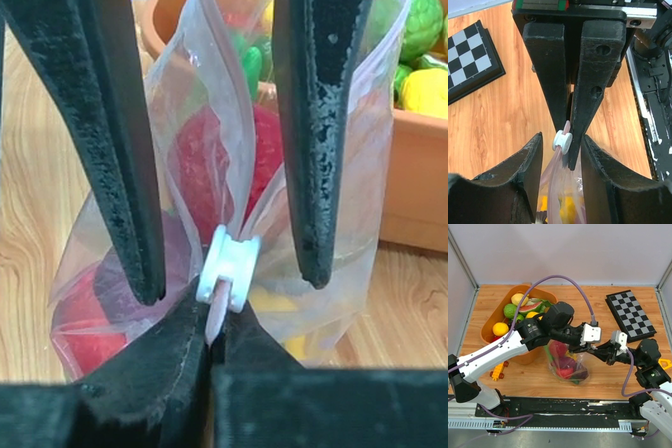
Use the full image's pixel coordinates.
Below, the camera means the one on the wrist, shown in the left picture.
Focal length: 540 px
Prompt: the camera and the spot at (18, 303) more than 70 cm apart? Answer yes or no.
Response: No

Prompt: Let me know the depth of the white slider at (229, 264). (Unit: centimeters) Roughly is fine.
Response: Roughly 12 cm from the viewpoint.

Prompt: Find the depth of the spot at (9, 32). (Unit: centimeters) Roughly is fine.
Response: 65 cm, roughly.

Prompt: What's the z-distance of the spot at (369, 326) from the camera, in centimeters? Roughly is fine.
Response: Estimated at 45 cm.

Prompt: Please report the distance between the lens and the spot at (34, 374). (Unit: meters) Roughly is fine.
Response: Depth: 0.39 m.

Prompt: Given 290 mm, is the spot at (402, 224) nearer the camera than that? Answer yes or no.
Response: No

